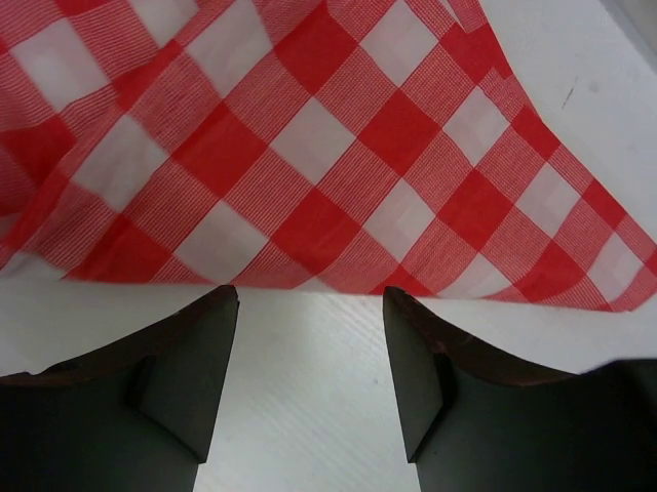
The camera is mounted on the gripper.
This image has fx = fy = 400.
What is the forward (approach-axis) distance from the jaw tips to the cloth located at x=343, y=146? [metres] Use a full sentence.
The cloth lies ahead of the gripper tips, along the gripper axis, by 0.076 metres.
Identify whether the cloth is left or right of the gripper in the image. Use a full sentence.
To center on the cloth, the arm must translate right.
